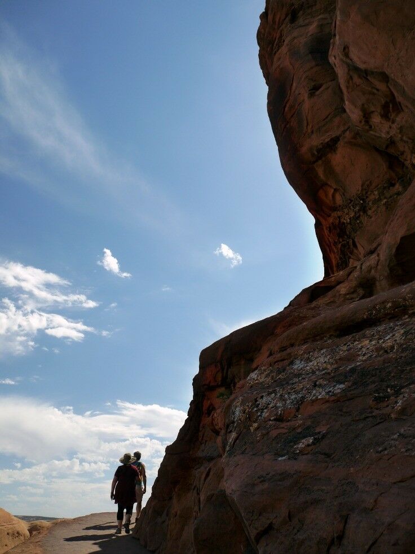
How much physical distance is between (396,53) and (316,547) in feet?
34.9

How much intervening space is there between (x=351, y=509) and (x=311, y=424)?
4.52 feet

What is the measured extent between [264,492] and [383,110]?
37.7ft

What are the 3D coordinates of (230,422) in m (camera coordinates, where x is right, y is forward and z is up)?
(0.34, 6.52, -2.19)

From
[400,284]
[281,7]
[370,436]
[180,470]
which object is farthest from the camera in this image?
[281,7]

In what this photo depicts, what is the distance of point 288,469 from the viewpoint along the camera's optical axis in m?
4.35

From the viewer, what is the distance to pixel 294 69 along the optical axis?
17.2 metres

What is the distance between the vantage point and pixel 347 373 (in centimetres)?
523

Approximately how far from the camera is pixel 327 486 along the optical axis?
12.5 feet

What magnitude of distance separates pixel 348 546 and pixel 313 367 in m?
2.96

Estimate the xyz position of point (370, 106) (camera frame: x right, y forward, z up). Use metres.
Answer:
(4.75, 12.65, 4.97)

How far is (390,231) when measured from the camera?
1012cm

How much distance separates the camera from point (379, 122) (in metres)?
12.8

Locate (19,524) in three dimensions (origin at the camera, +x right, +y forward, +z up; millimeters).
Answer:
(-6732, 15523, -8842)

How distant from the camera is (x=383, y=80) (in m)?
11.6

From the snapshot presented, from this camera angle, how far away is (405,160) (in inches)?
520

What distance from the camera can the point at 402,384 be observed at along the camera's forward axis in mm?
4305

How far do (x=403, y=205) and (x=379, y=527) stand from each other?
27.8ft

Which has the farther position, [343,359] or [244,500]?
[343,359]

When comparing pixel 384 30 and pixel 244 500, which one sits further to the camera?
pixel 384 30

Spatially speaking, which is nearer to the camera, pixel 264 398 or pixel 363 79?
pixel 264 398

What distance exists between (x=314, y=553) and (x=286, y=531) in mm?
432

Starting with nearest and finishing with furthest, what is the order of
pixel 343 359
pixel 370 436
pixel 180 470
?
pixel 370 436
pixel 343 359
pixel 180 470
